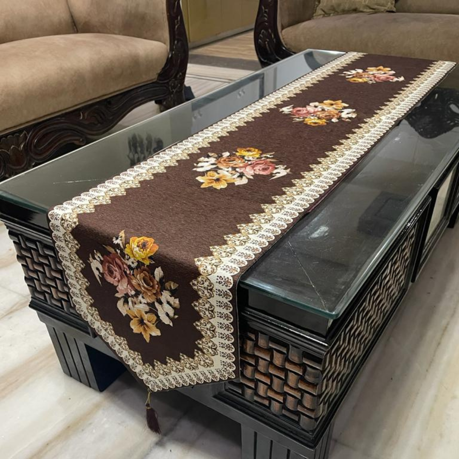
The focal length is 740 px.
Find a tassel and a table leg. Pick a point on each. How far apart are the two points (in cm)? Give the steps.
Tassel: pixel (152, 416), depth ≈ 139.7 cm
Table leg: pixel (82, 357), depth ≈ 149.6 cm
Gap across the image ≈ 17.8 cm
Depth gap = 149.6 - 139.7 = 9.9 cm
Total distance = √(gap across the image² + depth gap²) = √(17.8² + 9.9²) = 20.4 cm
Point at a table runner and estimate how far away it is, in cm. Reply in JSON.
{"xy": [222, 214], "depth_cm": 126.1}
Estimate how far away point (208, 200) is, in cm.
130.8
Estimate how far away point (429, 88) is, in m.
1.88
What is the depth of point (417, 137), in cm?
159.5
